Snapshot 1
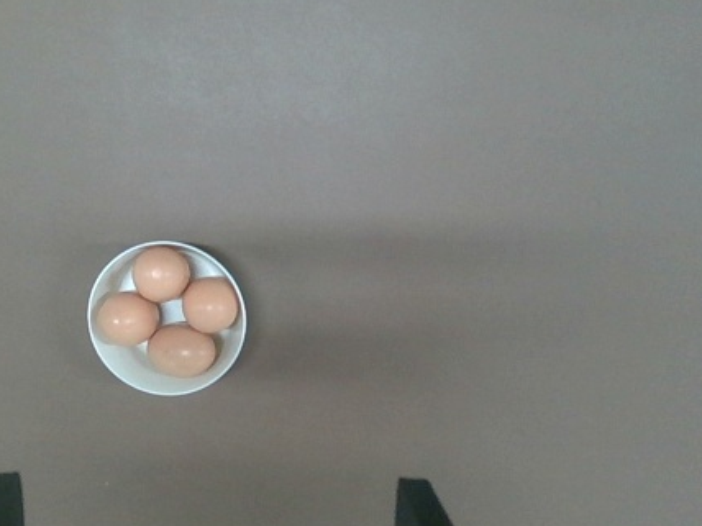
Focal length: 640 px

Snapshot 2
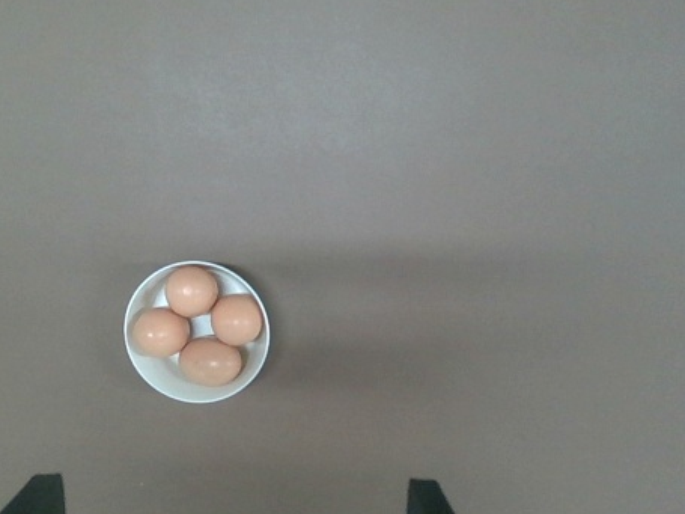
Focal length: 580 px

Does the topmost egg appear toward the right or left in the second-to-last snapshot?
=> left
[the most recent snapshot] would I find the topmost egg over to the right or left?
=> left
